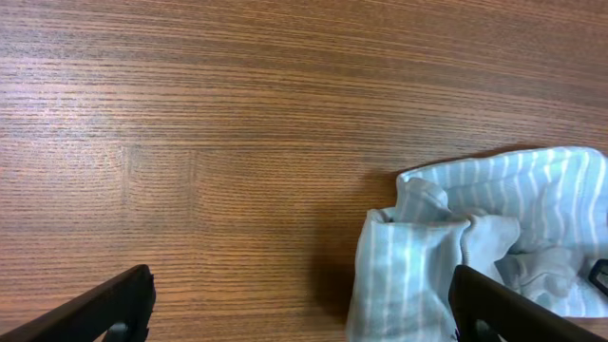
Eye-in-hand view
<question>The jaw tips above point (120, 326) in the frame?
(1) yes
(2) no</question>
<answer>(1)</answer>
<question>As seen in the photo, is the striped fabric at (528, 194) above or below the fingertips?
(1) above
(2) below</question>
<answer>(1)</answer>
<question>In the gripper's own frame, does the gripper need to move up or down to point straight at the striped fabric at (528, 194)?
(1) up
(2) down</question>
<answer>(2)</answer>
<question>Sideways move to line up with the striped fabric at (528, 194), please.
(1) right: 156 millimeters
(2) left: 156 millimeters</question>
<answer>(1)</answer>
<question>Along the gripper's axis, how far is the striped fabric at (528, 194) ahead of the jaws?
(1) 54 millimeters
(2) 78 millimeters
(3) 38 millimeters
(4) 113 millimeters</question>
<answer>(4)</answer>
